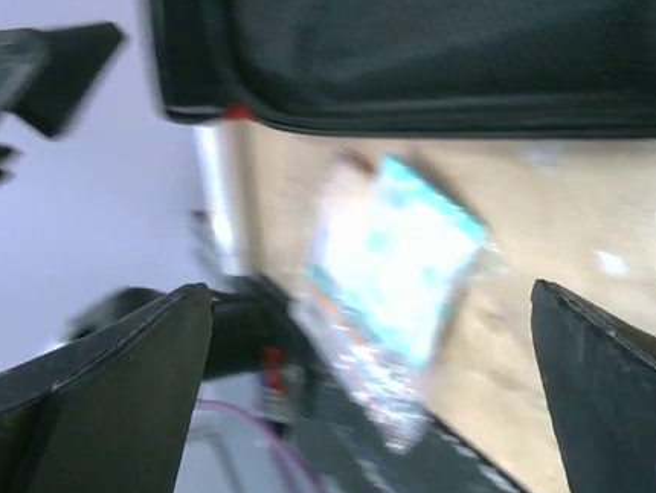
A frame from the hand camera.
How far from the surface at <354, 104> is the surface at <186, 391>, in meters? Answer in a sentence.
The estimated distance from the surface at <354, 104> to the surface at <186, 391> is 0.109 m.
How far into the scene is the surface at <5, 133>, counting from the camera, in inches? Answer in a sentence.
The depth of the surface at <5, 133> is 26.9 in.
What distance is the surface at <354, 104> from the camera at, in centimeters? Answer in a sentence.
The distance from the camera to the surface at <354, 104> is 19.8 cm.
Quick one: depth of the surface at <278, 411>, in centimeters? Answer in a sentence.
In camera coordinates, the surface at <278, 411> has a depth of 51.8 cm.
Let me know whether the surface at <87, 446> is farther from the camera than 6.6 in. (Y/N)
N.
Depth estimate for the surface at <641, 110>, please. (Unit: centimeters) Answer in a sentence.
The surface at <641, 110> appears at a camera distance of 13.4 cm.
